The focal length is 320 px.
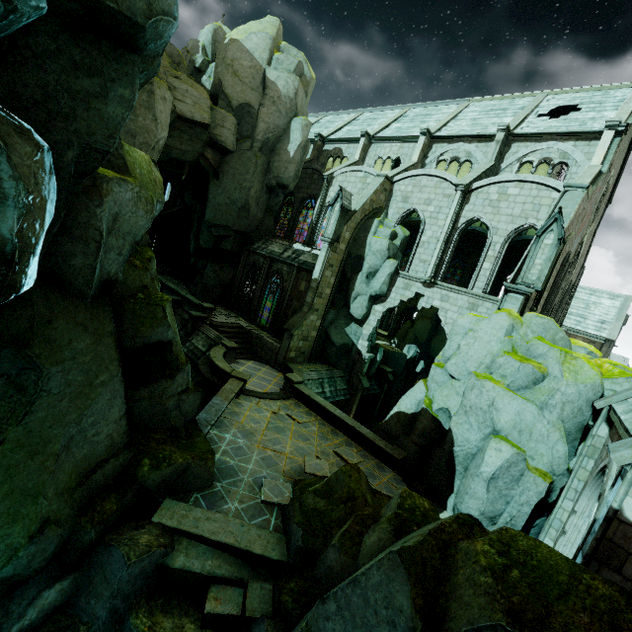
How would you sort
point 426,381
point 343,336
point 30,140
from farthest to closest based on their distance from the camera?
point 343,336 → point 426,381 → point 30,140

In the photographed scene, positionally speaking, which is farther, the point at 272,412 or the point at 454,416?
the point at 272,412

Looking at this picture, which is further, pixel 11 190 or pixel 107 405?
pixel 107 405

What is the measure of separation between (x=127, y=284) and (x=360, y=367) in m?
17.7

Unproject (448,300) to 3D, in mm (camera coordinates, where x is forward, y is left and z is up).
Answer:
(20281, -8524, 982)

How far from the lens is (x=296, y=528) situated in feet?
26.9

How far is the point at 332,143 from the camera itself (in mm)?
32469

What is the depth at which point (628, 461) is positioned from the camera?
4.94 m

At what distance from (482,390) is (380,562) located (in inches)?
349

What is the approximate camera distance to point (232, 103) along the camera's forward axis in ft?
79.7

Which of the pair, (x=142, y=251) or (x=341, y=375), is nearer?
(x=142, y=251)

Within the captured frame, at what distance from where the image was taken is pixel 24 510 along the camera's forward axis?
6.06 metres

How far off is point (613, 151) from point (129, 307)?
2590 cm

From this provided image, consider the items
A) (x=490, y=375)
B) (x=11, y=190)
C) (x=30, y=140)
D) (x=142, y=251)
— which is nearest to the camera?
(x=11, y=190)

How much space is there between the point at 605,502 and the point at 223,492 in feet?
30.5

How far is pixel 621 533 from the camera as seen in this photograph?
16.3ft

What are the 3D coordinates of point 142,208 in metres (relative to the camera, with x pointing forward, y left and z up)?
(8.56, 4.70, 2.90)

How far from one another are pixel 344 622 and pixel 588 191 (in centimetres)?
2017

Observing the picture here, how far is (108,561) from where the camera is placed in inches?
276

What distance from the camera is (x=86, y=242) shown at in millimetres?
6992

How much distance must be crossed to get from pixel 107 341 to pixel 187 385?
10.7ft

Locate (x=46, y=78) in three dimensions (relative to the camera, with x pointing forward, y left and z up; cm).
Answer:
(486, 413, 365)

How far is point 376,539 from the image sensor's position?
6.40 meters
